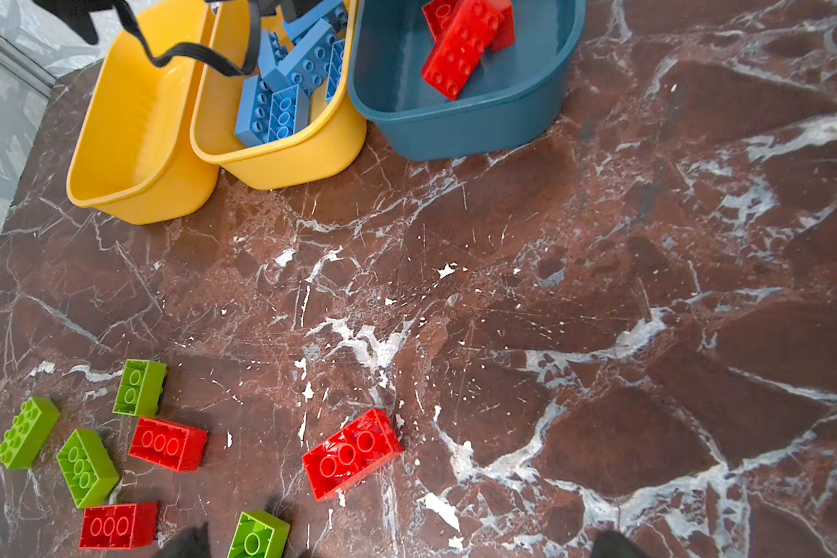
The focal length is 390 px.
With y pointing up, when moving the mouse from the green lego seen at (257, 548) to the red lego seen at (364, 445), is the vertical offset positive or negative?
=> Positive
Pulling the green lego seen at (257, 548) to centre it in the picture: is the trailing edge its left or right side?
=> Left
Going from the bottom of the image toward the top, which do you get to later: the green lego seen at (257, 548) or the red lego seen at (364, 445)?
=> The red lego
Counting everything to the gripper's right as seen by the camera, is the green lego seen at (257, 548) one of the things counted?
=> No
